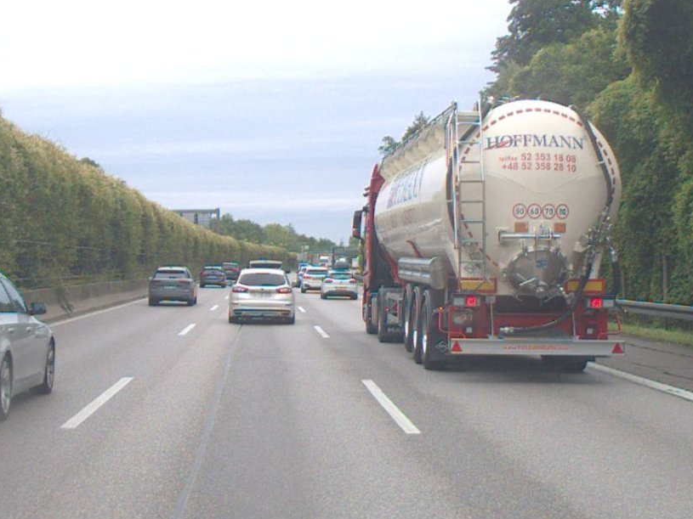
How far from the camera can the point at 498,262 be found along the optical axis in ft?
58.5

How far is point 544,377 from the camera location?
19.6 metres

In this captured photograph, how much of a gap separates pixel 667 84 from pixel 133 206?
35.4 metres

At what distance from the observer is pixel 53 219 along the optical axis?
40597 mm

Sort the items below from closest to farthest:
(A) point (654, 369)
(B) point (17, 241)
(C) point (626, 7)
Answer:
(A) point (654, 369), (C) point (626, 7), (B) point (17, 241)

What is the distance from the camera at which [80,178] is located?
45.4m

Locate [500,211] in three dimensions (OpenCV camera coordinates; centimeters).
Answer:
(198, -58, 1778)

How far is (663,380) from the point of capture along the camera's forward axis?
19.6 metres

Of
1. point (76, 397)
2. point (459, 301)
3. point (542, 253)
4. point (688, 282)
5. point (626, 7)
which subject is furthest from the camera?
point (688, 282)

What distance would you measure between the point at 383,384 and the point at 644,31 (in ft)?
53.1

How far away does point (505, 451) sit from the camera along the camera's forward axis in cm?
1168

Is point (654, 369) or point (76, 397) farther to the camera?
point (654, 369)

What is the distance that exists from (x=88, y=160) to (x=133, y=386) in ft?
106

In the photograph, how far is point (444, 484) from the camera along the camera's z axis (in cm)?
995

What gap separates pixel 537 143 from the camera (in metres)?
17.9

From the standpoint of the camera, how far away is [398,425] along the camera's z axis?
13555mm

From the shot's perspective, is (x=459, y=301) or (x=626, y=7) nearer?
(x=459, y=301)

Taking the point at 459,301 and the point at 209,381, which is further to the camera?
the point at 459,301

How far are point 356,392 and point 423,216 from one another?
565 centimetres

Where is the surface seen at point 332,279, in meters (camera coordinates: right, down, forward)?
(-0.72, 0.95, 66.84)

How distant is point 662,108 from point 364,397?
1890cm

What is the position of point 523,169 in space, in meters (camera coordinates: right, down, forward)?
(2.28, -1.11, 17.83)

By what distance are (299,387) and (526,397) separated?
2.93m
